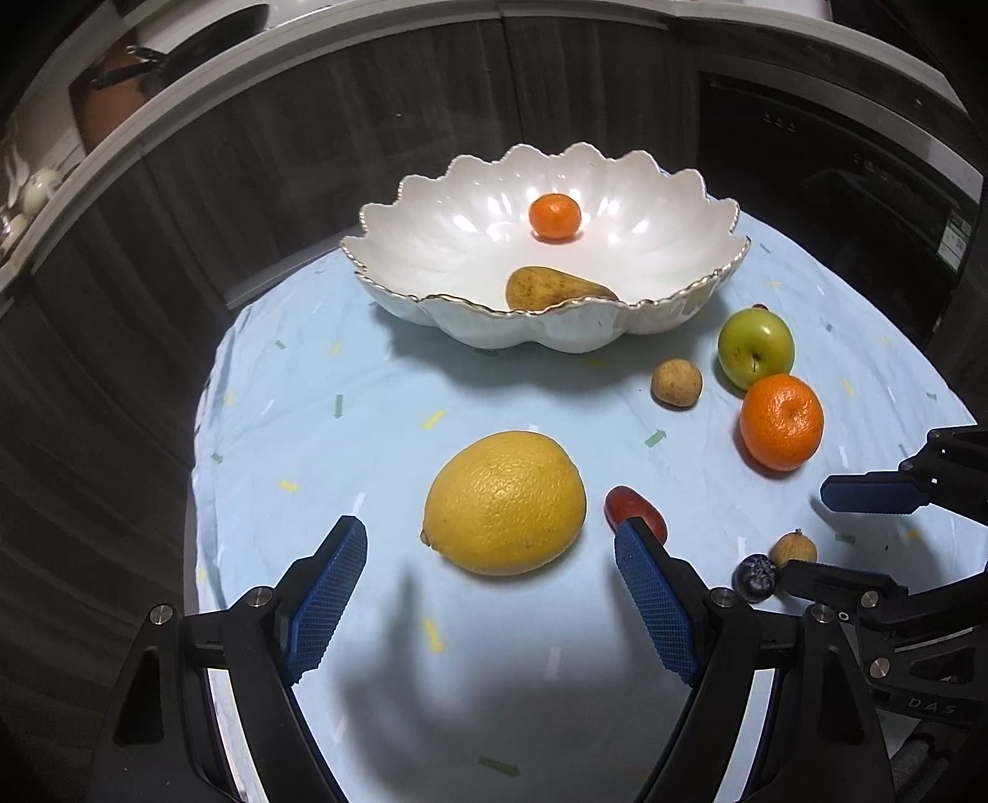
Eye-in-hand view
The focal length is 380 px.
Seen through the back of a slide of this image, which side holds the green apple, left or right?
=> left
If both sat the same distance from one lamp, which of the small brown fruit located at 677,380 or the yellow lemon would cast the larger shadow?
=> the yellow lemon
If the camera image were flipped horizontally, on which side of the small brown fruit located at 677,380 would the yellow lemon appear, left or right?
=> right
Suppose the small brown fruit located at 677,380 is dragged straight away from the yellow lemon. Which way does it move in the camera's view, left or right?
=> right
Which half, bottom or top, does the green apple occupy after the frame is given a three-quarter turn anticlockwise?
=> bottom
